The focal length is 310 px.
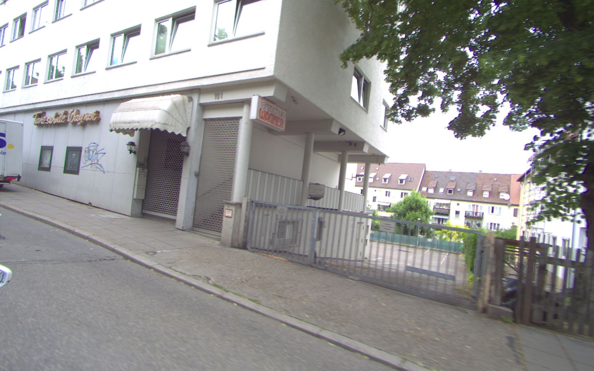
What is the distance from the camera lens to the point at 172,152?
32.3 ft

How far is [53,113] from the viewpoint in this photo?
45.1ft

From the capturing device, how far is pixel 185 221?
8807mm

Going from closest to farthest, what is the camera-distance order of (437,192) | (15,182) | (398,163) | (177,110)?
1. (177,110)
2. (15,182)
3. (437,192)
4. (398,163)

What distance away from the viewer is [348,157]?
1725 cm

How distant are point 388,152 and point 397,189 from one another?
5142 cm

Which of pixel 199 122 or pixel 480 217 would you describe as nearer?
pixel 199 122

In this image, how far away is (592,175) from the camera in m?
5.69

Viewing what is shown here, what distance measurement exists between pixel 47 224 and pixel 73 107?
7.22 meters

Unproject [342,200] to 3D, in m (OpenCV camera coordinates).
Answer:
(2.03, 0.29, 13.91)

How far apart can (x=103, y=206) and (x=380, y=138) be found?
12076mm

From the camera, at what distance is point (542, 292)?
471 cm

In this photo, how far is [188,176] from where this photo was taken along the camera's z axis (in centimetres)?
883

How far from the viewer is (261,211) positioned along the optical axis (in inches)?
344

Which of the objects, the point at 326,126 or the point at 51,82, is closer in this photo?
the point at 326,126

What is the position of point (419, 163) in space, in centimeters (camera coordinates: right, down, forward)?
(2696, -652, 6804)

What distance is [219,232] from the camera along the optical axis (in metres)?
8.51

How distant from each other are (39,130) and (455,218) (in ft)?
205

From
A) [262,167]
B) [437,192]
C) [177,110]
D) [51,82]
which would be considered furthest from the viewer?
[437,192]

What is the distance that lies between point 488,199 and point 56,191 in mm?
63514

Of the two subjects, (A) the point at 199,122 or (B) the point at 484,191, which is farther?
(B) the point at 484,191

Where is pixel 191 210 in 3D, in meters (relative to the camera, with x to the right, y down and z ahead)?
(-3.14, 0.48, 8.95)

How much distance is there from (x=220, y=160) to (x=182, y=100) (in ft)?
6.75
